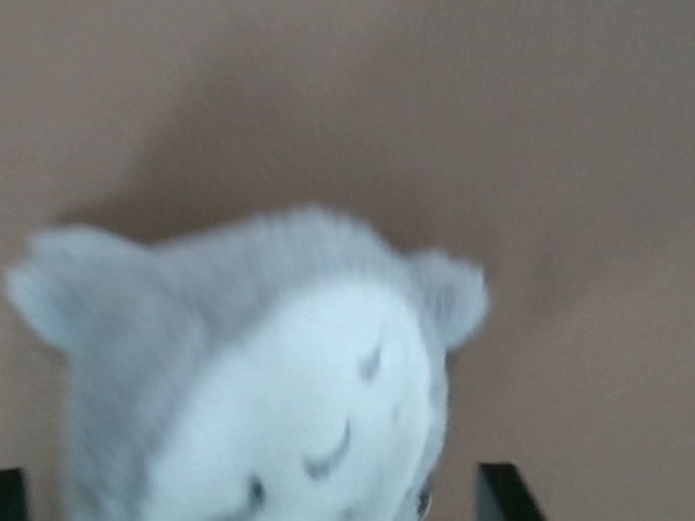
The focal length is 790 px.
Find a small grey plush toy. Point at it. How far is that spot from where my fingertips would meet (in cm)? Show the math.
Where the fingertips would meet: pixel (253, 481), depth: about 16.4 cm
Small grey plush toy: pixel (256, 400), depth: about 14.2 cm
Forward = object depth - fingertip depth = 14.2 - 16.4 = -2.2 cm
Right of the fingertips: about 0.2 cm
Down from the fingertips: about -2.3 cm
Total distance = sqrt(forward^2 + right^2 + down^2) = sqrt((-2.2)^2 + 0.2^2 + (-2.3)^2) = 3.2 cm
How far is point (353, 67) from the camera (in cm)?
19.0
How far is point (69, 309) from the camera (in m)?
0.16
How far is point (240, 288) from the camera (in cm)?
14.9
